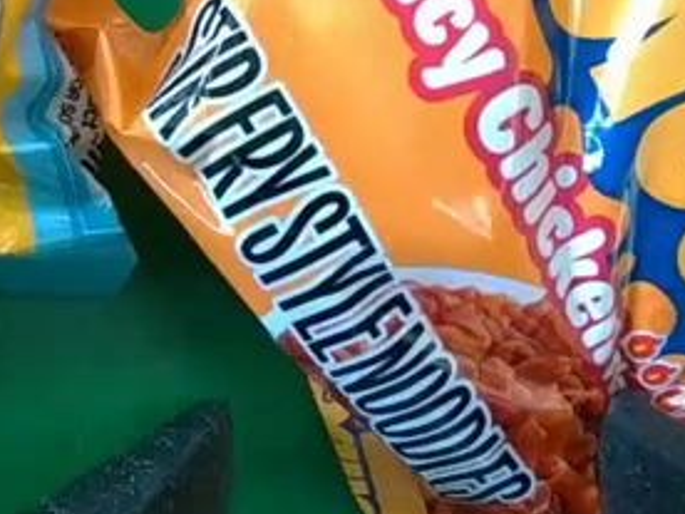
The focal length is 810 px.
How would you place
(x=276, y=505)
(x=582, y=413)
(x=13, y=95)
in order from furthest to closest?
(x=276, y=505) → (x=582, y=413) → (x=13, y=95)

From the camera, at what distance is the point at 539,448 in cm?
9.6

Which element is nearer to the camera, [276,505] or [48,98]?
[48,98]

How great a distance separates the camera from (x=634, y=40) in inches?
3.34

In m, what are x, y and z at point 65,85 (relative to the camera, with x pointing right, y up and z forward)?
(-0.028, 0.017, 0.082)

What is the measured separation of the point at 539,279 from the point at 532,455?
23 millimetres

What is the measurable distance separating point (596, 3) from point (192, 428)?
0.064 meters

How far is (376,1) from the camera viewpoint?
0.255ft

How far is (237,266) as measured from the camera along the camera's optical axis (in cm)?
8.4

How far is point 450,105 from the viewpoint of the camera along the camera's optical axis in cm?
8.1

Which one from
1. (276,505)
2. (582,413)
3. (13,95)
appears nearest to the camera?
(13,95)

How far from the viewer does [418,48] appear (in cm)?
7.9

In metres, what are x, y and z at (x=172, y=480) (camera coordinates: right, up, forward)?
(-0.017, -0.022, 0.080)

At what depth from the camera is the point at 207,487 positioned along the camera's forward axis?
90mm

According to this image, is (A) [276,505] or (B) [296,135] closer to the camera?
(B) [296,135]

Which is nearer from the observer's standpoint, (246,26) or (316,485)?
(246,26)

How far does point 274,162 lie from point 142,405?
0.046 m

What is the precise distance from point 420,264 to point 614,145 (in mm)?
25

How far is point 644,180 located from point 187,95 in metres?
0.051

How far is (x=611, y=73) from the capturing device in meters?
0.085

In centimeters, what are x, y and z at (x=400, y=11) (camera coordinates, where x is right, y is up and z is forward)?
(0.6, 2.3, 7.8)

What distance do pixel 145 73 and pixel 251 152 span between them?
0.014m

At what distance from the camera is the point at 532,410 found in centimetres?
9.4
